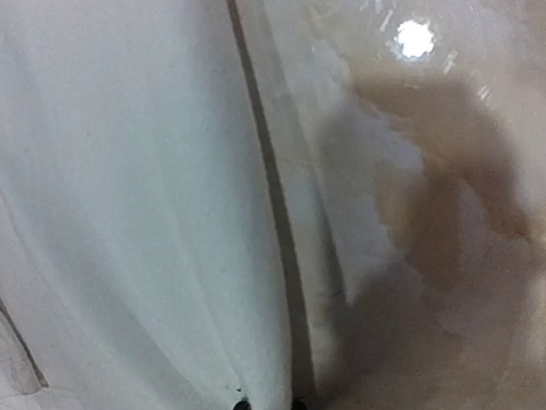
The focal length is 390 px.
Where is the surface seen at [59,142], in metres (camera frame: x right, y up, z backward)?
(-0.062, 0.019, -0.101)

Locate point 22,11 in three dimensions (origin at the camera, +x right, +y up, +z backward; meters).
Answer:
(-0.080, 0.063, -0.097)

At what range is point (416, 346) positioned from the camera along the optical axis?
0.259ft

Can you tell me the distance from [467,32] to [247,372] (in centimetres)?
9.1

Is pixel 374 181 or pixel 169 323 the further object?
pixel 169 323

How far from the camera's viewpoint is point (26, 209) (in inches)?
4.44

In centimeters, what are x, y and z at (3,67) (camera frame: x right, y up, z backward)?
(-9.1, 4.8, -10.5)

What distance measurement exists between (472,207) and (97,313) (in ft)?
0.351

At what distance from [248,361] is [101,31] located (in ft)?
0.304

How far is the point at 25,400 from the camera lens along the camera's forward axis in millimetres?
153

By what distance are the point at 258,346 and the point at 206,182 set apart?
0.041 metres

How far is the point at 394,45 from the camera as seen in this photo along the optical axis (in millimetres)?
67

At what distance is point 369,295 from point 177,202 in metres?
0.048

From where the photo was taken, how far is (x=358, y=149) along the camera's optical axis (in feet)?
0.245

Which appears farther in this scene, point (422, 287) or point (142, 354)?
point (142, 354)

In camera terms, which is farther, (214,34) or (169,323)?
(169,323)

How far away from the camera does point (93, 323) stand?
0.368ft

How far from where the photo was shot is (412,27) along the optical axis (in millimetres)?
65

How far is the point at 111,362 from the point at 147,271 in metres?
0.043

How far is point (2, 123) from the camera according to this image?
0.362ft

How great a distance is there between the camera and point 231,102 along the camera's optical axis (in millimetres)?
80
